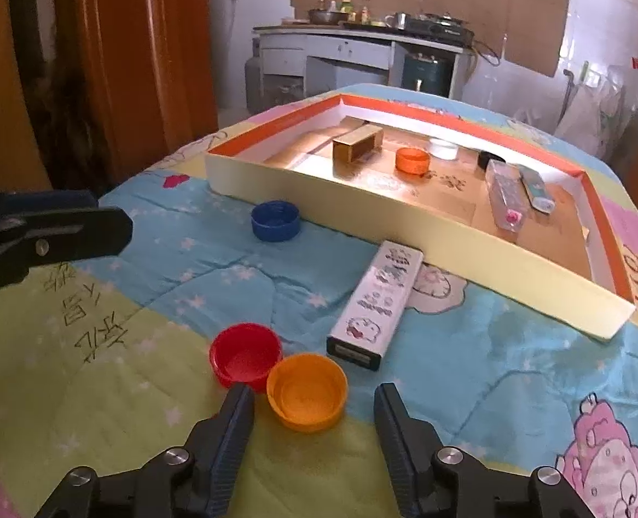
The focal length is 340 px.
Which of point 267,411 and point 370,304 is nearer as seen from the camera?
point 267,411

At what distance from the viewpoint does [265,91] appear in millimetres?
2008

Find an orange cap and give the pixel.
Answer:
(306,391)

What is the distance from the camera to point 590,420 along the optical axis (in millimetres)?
109

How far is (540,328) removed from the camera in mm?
152

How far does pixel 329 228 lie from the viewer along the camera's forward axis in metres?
0.214

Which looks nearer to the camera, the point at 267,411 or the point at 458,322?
the point at 267,411

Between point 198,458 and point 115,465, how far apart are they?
0.210ft

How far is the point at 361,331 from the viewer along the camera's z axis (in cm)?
14.0

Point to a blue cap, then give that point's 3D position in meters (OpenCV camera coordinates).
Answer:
(275, 220), at (-0.028, -0.025, 0.215)

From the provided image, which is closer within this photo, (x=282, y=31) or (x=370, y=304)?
(x=370, y=304)

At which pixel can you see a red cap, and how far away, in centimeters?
(244, 353), 13.7 centimeters

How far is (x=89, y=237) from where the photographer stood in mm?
100

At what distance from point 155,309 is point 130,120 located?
225mm

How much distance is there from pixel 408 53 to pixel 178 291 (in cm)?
178.4

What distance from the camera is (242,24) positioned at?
221.8 cm

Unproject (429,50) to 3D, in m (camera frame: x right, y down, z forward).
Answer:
(0.543, -1.068, 1.404)

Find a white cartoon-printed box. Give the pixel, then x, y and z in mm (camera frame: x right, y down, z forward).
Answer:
(374, 304), at (25, 21, 153)

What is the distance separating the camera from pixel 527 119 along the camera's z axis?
1.068 meters

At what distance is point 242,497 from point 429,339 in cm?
10.6

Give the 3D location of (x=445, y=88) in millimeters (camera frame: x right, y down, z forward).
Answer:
(646, -907, 1520)

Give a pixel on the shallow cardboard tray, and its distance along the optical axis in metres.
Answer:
[377, 214], 0.189 metres
